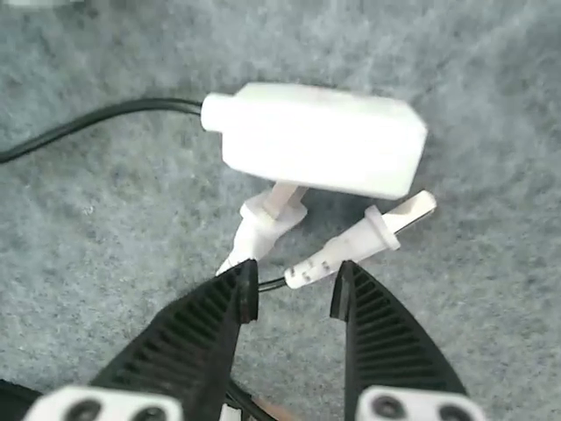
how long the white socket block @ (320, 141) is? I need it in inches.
About 2 inches.

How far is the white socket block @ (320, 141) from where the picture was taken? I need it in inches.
Looks like 4 inches.

